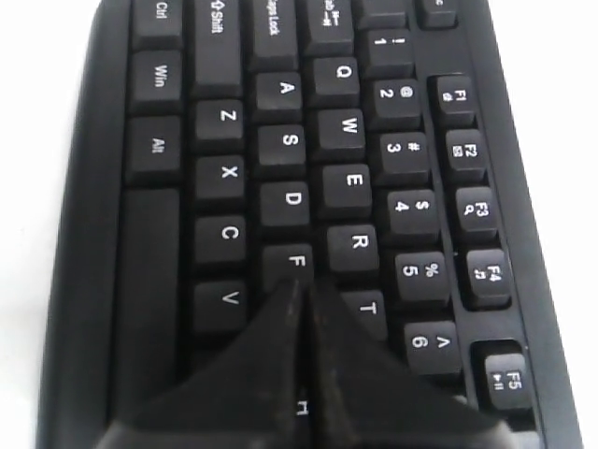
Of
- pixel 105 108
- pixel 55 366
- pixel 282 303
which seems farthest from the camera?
pixel 105 108

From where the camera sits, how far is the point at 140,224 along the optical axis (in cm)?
13.6

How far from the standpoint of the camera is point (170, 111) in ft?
0.48

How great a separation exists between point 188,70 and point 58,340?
3.55 inches

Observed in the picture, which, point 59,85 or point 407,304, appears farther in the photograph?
point 59,85

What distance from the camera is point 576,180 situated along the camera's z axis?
0.17 metres

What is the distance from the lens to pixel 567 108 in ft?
0.57

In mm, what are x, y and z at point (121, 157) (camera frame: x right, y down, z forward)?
(-55, -15, 144)

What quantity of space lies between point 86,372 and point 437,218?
10.8 centimetres

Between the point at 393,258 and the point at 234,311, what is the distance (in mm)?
48

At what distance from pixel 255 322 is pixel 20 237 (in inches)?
4.03

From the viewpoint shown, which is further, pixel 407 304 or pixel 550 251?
pixel 550 251

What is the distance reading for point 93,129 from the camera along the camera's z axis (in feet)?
0.48

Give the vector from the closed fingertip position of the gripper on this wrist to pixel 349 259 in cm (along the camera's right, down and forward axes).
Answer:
(1.3, -1.8, 1.3)

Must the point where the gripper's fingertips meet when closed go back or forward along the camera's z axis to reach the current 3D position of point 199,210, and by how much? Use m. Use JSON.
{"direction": "forward", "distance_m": 0.018}

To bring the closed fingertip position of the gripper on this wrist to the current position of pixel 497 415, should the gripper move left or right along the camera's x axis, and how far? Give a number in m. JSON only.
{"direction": "right", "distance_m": 0.051}

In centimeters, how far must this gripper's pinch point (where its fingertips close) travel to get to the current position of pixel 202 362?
2.9

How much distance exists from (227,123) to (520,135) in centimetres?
10.7

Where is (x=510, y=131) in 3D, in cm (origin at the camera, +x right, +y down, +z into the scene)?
(6.9, -2.4, 15.0)

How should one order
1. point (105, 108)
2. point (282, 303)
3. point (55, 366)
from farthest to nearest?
point (105, 108) > point (55, 366) > point (282, 303)

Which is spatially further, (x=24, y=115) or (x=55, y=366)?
(x=24, y=115)

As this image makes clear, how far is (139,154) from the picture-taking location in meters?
0.14

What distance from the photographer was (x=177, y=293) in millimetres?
129

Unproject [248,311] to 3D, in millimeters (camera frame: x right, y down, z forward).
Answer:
(-14, 29, 128)

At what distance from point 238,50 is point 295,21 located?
2.3 cm

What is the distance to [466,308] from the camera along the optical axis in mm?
133

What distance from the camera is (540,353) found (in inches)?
5.11
